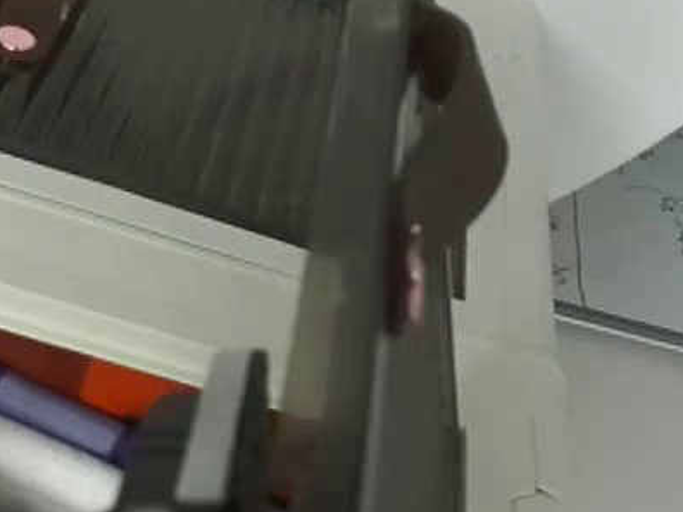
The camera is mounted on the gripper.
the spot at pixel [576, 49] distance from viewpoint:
0.65 meters
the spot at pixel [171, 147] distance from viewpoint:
0.46 meters
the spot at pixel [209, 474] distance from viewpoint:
0.13 meters
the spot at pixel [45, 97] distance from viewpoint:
0.46 meters
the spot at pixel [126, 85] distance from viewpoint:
0.48 meters
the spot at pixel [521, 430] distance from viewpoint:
0.42 meters
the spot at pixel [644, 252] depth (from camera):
0.97 meters
